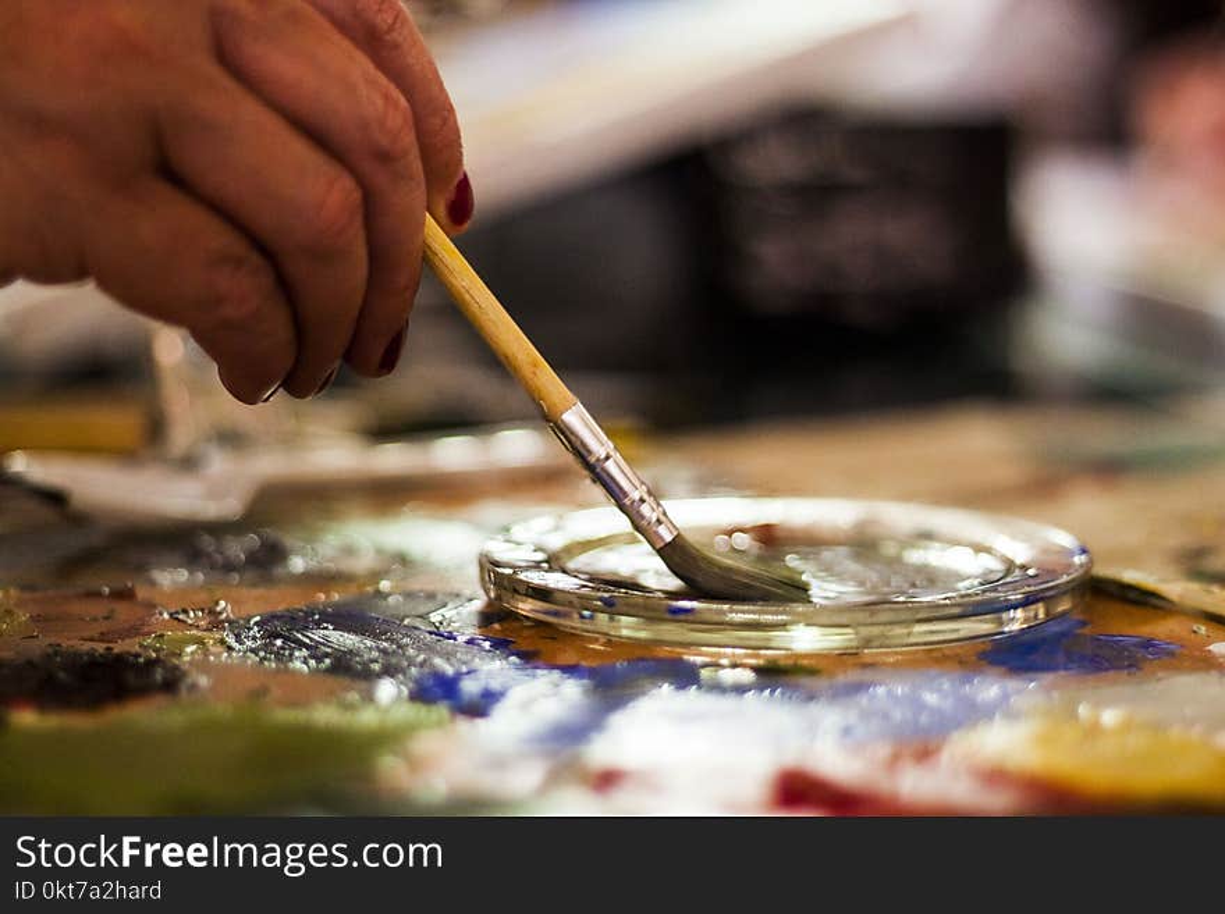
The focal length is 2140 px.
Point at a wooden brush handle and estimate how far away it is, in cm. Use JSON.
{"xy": [496, 324], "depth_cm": 34.5}
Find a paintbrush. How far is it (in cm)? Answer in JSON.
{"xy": [600, 447], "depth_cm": 34.5}
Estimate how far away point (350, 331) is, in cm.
34.0
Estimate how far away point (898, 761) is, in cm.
28.4
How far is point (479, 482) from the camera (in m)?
0.508
